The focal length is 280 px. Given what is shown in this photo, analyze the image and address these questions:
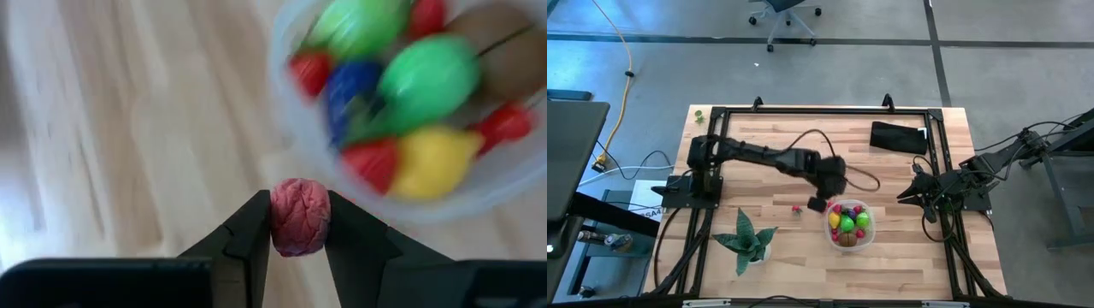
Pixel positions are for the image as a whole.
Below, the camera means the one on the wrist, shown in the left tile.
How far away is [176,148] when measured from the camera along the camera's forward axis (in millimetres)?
217

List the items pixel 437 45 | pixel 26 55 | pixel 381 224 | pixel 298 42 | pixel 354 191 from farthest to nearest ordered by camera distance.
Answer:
pixel 26 55 > pixel 298 42 > pixel 354 191 > pixel 437 45 > pixel 381 224

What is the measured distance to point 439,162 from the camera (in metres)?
0.15

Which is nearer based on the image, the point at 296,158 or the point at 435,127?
the point at 435,127

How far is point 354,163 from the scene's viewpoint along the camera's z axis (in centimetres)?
14.6

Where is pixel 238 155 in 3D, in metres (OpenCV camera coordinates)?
(-0.028, -0.001, 0.211)

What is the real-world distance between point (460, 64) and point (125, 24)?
0.844 ft

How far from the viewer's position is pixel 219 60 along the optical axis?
22.4 cm

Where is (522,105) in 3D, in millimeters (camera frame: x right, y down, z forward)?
(147, -30, 164)

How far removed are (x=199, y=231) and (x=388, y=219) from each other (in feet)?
0.45

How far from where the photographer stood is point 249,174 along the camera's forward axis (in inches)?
8.21

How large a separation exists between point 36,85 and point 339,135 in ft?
0.86

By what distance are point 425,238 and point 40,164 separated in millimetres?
306

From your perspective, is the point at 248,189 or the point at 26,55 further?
the point at 26,55

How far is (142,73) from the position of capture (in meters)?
0.23

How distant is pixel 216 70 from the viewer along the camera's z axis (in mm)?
223

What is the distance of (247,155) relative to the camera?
0.21 m
